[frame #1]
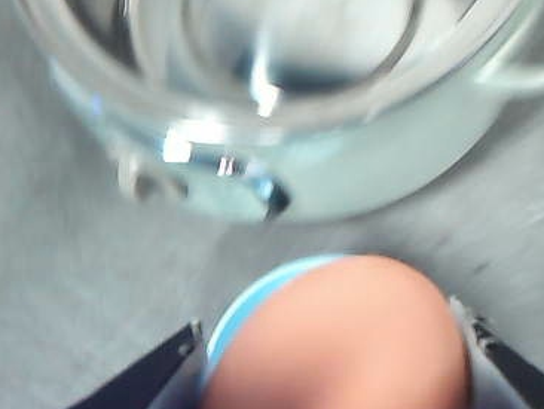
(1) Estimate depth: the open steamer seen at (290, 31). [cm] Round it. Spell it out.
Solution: thirty-nine centimetres
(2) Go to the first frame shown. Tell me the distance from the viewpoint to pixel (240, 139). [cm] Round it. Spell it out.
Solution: twenty-five centimetres
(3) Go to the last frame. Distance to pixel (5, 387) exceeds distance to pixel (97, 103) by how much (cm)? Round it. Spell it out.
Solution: eleven centimetres
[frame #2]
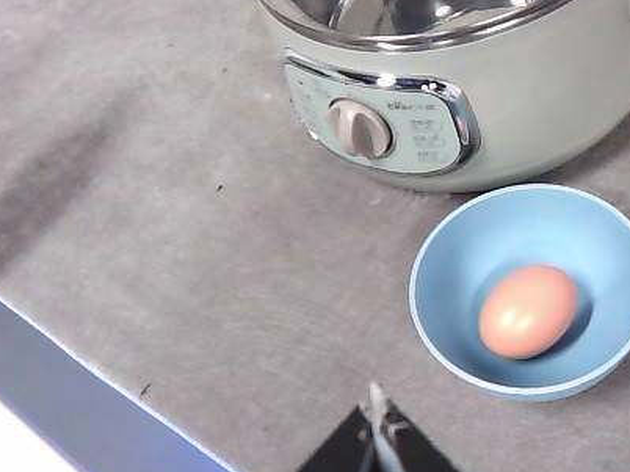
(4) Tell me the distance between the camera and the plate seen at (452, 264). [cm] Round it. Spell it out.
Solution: thirty-nine centimetres
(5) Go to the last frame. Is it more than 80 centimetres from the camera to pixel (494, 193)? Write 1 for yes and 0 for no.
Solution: 0
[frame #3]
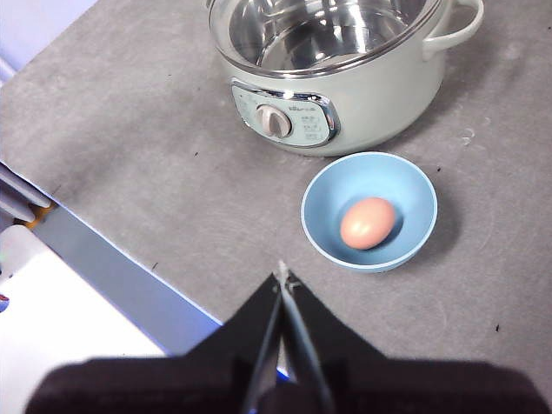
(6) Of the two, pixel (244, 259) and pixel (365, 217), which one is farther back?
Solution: pixel (244, 259)
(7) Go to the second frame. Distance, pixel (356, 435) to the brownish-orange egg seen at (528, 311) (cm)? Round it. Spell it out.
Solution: twenty-six centimetres
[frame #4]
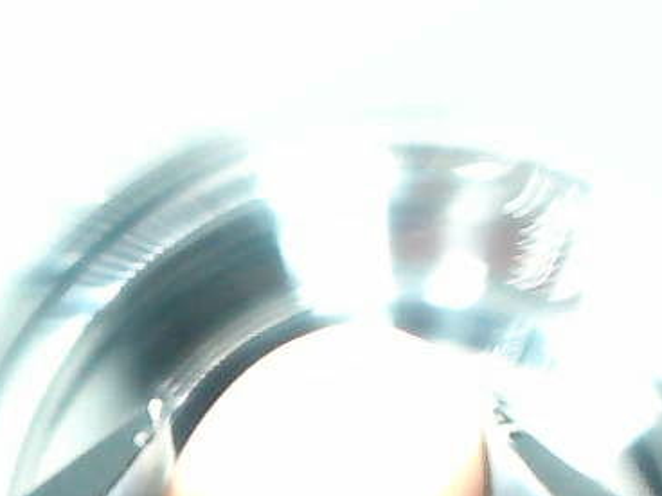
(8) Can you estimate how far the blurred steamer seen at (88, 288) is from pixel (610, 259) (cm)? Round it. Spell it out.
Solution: fifteen centimetres
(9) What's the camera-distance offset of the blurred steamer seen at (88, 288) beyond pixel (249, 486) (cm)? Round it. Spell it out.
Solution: ten centimetres
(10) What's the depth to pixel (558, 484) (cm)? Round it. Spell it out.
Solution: eleven centimetres
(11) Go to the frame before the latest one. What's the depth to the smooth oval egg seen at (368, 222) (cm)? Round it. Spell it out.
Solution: thirty-six centimetres
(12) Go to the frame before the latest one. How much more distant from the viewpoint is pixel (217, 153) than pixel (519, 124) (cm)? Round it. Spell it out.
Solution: ten centimetres
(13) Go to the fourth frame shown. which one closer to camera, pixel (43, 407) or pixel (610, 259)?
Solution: pixel (43, 407)
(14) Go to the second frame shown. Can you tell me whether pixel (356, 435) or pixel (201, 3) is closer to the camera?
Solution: pixel (356, 435)
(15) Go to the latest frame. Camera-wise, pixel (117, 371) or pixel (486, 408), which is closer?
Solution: pixel (486, 408)
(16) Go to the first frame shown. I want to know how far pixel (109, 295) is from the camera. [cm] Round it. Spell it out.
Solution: thirty-nine centimetres
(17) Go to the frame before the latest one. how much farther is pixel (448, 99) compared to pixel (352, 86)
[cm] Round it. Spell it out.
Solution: eleven centimetres
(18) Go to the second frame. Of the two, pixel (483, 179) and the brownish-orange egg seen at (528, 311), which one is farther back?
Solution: pixel (483, 179)
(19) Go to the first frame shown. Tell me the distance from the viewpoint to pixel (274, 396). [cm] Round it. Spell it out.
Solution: ten centimetres
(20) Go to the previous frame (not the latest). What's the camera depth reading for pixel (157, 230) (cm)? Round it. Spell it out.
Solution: forty-seven centimetres
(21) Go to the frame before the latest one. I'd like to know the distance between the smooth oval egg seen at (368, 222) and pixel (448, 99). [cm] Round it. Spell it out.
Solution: twenty centimetres
